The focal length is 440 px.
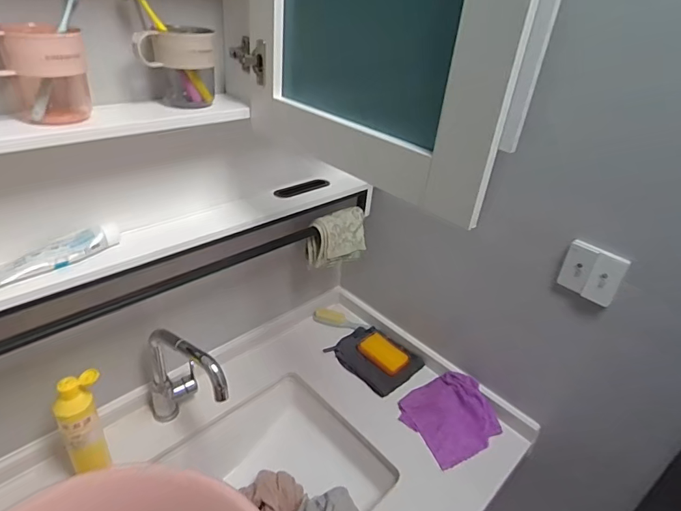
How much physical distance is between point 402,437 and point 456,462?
10.8 cm

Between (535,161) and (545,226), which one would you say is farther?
(545,226)

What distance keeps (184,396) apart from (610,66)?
889 millimetres

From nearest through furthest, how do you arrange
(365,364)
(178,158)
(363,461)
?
(178,158) → (363,461) → (365,364)

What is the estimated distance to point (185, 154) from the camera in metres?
0.74

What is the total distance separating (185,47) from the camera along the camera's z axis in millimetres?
586

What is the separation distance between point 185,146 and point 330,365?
22.60 inches

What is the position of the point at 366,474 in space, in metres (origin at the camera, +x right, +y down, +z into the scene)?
(0.052, 0.442, 0.899)

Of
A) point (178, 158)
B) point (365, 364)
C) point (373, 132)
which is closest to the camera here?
point (373, 132)

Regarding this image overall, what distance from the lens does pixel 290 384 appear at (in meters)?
0.99

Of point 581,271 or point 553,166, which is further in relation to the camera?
point 581,271

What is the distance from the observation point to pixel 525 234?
73.1 cm

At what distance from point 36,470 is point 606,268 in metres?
1.01

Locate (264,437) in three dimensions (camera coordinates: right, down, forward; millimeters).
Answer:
(-167, 397, 969)

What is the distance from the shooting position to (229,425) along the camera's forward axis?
969 millimetres

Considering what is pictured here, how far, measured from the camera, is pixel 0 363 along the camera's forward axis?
0.74m

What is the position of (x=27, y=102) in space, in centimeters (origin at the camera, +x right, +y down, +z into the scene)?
(-36.9, -18.0, 50.1)

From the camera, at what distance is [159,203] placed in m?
0.76

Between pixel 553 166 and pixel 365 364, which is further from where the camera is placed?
pixel 365 364

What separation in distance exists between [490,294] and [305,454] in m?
0.52

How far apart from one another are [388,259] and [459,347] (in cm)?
26.0

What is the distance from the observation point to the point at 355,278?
1.17m

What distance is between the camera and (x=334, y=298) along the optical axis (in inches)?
46.91
